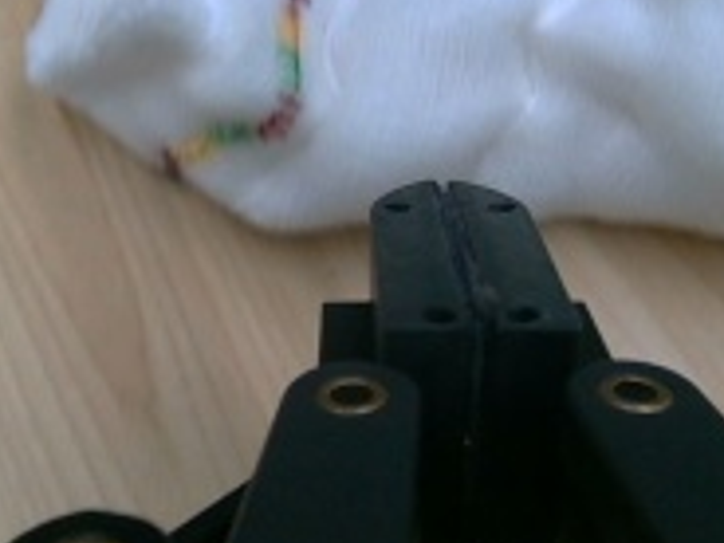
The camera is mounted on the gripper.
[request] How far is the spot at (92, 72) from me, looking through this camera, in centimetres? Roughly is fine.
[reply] 15 centimetres.
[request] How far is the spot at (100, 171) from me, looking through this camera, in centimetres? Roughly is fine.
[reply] 16 centimetres.
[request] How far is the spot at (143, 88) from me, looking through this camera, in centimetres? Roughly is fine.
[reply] 15 centimetres.
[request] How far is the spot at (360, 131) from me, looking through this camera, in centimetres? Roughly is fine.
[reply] 13 centimetres.
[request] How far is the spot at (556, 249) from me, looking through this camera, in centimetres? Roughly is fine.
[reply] 17 centimetres.
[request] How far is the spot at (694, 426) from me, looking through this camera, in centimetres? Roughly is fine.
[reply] 7 centimetres.
